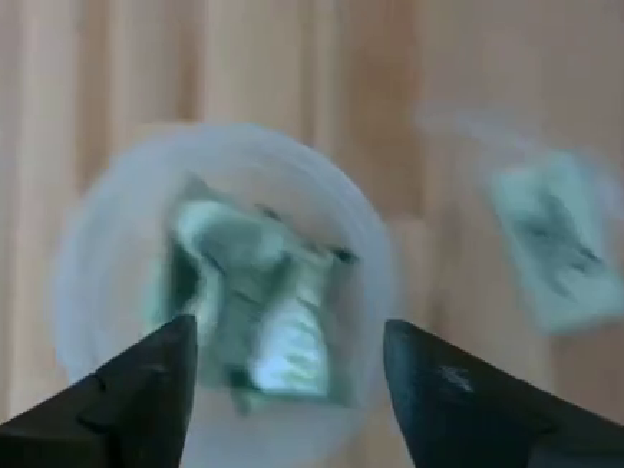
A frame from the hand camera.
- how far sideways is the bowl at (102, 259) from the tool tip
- left by 0.078 m
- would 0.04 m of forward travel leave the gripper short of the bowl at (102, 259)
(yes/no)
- yes
